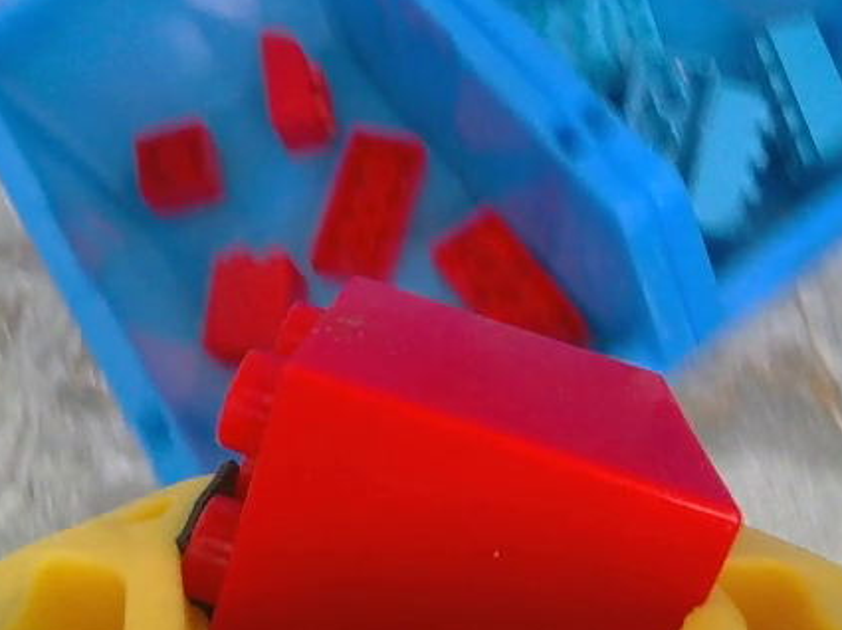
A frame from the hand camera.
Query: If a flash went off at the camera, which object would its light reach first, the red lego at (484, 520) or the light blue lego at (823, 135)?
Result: The red lego
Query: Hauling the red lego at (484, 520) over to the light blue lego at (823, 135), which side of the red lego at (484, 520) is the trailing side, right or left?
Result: Left
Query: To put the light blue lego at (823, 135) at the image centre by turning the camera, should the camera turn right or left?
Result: Right
